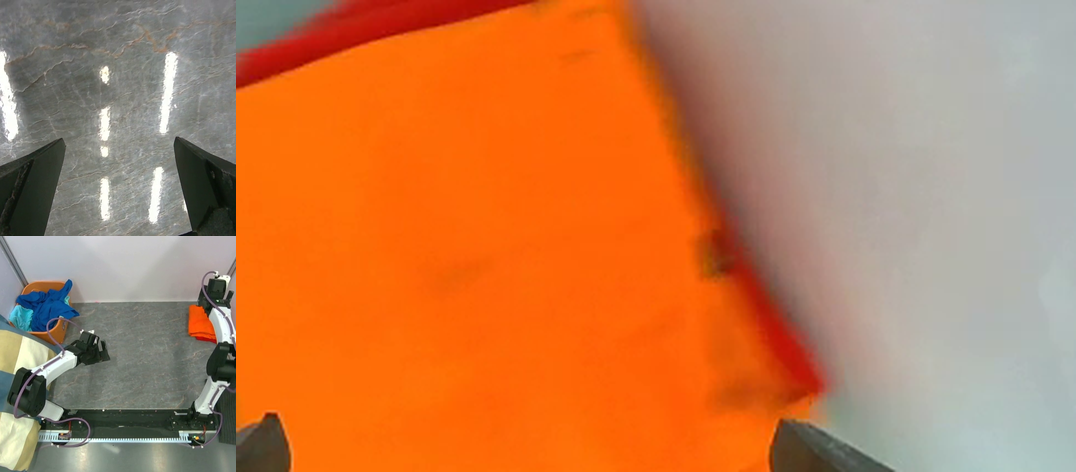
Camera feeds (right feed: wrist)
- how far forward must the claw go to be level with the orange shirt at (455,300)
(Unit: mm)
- 139 mm.
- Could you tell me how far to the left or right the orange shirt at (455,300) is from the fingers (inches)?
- Left 1.2 in.
